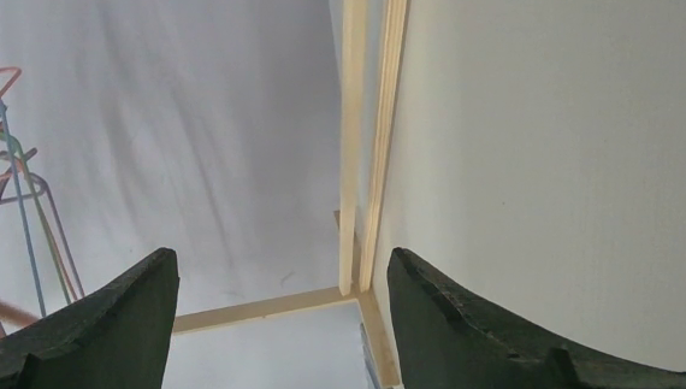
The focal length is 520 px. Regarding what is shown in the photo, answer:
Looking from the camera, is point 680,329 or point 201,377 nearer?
point 680,329

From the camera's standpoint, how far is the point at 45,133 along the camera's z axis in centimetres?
70.4

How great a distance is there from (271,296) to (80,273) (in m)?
0.314

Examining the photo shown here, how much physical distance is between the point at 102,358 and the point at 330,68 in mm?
704

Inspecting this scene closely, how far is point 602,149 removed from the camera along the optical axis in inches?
7.70

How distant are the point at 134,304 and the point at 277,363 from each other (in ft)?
2.889

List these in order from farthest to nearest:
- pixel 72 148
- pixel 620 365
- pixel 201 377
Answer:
1. pixel 201 377
2. pixel 72 148
3. pixel 620 365

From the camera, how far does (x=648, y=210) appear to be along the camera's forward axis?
17.9 centimetres

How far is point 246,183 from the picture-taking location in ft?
2.607

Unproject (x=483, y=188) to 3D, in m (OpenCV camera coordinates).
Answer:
(0.078, -0.003, 0.303)

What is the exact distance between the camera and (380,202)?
0.562 metres

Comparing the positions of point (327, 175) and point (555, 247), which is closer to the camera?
point (555, 247)

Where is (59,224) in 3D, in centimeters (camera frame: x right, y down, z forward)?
(-43.7, 4.7, 75.6)

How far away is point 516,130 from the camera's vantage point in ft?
0.833

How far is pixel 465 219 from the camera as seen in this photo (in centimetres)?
34.0

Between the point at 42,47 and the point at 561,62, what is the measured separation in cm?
68.7

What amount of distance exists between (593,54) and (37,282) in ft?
2.694

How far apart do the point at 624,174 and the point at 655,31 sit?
4.8cm

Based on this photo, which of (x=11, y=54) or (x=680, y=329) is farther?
(x=11, y=54)

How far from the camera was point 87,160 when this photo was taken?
731mm

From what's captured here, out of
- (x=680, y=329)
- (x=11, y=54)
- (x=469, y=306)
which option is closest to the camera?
(x=469, y=306)

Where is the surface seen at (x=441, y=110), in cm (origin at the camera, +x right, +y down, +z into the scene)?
(6.2, -5.4, 34.5)

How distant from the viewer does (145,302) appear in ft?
0.354
